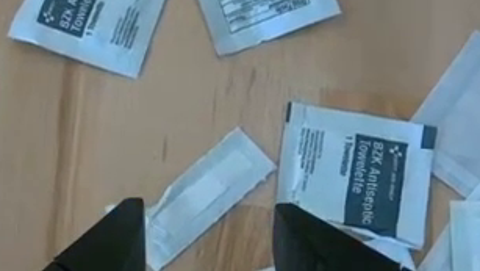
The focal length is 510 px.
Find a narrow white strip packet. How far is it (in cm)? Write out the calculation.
Position in the image: (210, 196)
Opposite edges: (179, 177), (217, 221)
Size in the image = √((217 − 179)² + (221 − 177)²) = 58 px
Real size ≈ 2.2 cm
Distance = focal length × real size ÷ size in the image = 510 × 2.2 ÷ 58 = 19.3 cm
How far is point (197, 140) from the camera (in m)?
0.20
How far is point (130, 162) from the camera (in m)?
0.20
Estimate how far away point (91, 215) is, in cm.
19.5
